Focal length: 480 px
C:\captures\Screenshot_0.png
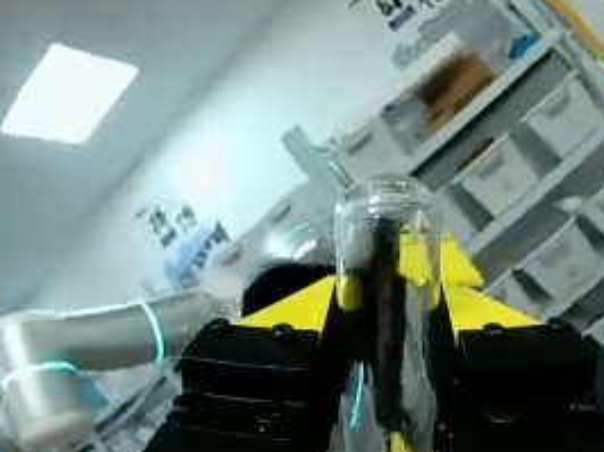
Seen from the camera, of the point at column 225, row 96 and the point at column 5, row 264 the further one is the point at column 5, row 264.
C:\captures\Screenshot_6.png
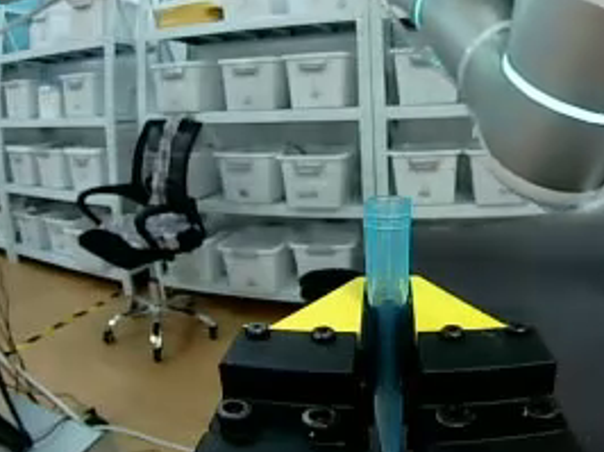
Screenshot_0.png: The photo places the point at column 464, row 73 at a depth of 1.93 meters.
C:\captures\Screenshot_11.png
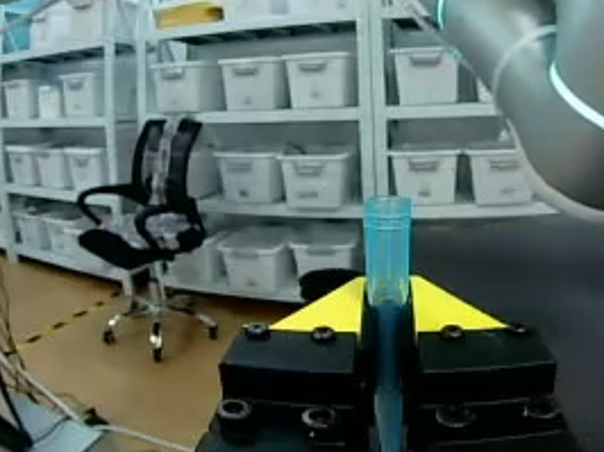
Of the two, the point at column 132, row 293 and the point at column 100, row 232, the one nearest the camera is the point at column 100, row 232.
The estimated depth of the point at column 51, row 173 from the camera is 2.63 meters.
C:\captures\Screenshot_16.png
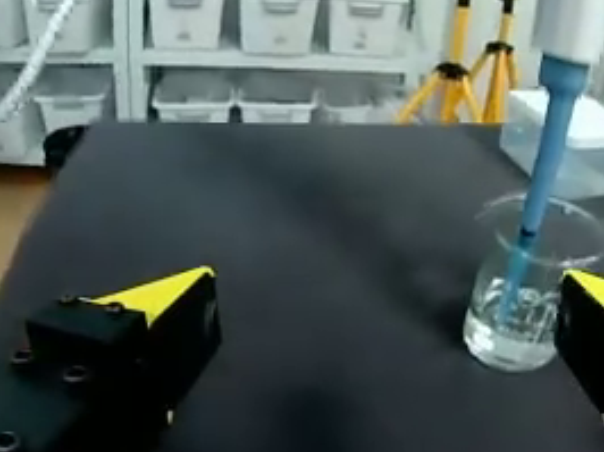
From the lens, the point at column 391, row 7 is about 1.50 meters away.
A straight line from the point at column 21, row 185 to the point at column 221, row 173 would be 1.73 meters long.
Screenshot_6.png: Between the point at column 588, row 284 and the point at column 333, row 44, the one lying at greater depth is the point at column 333, row 44.
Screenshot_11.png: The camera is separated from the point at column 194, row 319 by 2.26 meters.
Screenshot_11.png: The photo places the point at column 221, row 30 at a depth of 2.05 meters.
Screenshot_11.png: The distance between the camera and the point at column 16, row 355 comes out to 1.38 meters.
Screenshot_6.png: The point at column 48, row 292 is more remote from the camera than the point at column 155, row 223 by 0.61 meters.
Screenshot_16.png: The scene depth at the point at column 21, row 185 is 1.75 meters.
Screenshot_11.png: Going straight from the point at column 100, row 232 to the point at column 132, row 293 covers 0.72 meters.
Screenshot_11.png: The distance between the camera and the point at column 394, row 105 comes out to 1.97 meters.
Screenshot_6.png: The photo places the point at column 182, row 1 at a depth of 2.17 meters.
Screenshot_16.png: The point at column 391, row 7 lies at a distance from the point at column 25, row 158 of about 1.52 meters.
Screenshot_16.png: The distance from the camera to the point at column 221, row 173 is 0.42 meters.
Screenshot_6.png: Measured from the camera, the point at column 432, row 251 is 0.68 meters away.
